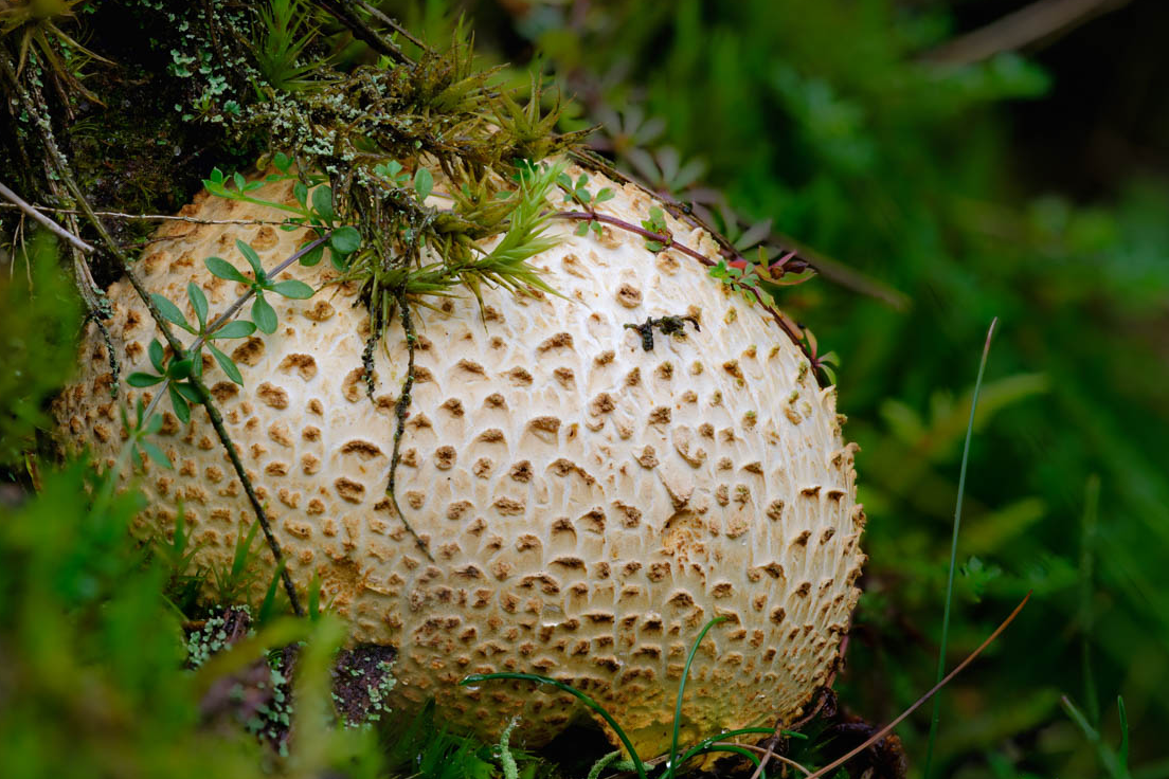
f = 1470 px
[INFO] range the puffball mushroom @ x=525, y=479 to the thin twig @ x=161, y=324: 33 mm.
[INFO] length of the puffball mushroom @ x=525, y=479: 70 mm.
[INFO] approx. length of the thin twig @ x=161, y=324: 55 mm.
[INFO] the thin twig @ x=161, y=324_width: 1 mm.
